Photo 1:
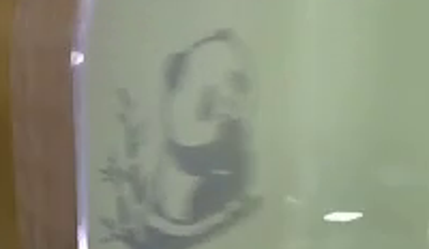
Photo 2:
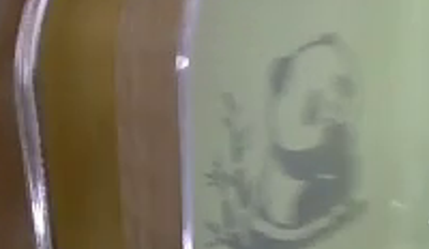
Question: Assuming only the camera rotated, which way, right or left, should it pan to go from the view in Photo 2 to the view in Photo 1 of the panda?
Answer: right

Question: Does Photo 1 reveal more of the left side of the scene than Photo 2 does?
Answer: no

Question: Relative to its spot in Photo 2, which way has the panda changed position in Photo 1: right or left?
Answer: left

